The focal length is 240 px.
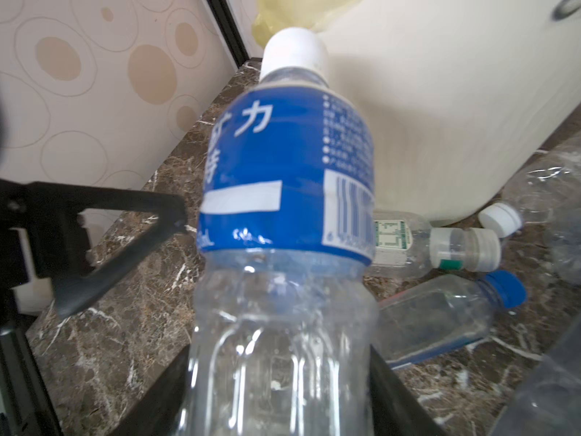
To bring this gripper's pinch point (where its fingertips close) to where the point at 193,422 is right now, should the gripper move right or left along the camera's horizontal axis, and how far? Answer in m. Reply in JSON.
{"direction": "left", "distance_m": 0.017}

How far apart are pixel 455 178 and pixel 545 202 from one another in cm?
12.0

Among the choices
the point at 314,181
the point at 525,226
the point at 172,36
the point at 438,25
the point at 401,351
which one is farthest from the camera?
the point at 172,36

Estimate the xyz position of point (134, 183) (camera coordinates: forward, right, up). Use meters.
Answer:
(0.544, -0.362, 0.074)

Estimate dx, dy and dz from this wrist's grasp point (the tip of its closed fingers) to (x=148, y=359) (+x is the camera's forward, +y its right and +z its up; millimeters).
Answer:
(234, -191, -135)

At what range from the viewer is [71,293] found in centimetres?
11.7

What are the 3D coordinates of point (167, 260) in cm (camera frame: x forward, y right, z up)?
(39.6, -20.6, -6.6)

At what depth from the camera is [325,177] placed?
65mm

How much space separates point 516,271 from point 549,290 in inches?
1.06

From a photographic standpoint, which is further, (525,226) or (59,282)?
(525,226)

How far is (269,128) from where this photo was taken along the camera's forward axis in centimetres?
6.7

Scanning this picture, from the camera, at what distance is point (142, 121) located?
0.513m

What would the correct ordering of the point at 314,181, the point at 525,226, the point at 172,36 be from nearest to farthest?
the point at 314,181, the point at 525,226, the point at 172,36

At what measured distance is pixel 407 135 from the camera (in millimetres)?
175

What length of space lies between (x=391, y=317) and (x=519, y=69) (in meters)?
0.184

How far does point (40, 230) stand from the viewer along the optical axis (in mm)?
117

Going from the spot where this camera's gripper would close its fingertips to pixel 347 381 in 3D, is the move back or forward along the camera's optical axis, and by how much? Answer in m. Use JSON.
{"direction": "back", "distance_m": 0.035}

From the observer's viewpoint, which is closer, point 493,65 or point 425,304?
point 493,65

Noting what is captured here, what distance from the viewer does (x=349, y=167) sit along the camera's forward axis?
7.0cm

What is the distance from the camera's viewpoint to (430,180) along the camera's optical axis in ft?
0.707

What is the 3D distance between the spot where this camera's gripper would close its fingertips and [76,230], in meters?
0.121

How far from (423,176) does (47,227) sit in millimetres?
256

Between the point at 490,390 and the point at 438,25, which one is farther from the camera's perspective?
the point at 490,390

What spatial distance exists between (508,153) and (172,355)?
411 mm

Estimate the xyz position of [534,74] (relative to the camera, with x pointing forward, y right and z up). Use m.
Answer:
(0.130, 0.123, 0.068)

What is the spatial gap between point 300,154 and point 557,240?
0.314 m

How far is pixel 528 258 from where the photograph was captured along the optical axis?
0.266m
